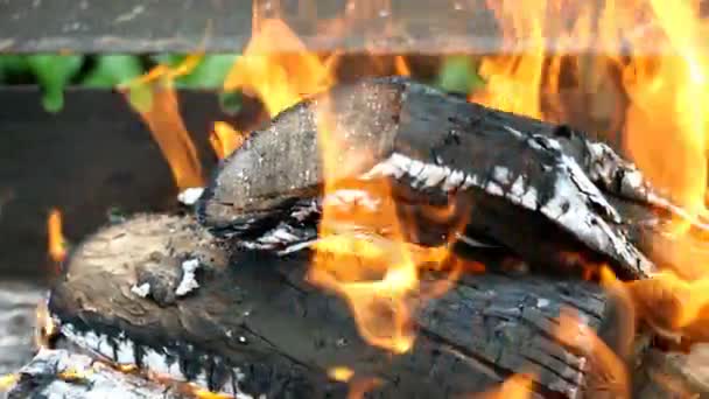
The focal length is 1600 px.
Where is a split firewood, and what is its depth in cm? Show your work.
Position in the image: (436, 169)
Endpoints: (233, 155), (702, 225)
Span in pixels = sqrt((702 - 233)**2 + (225 - 155)**2) = 474 px
Real span ~ 24.0 cm
Distance = focal length * real span / span in pixels = 1600 * 24.0 / 474 = 81.0 cm
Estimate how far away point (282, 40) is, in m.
1.10
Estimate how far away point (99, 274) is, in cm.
87.6
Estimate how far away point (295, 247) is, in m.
0.84
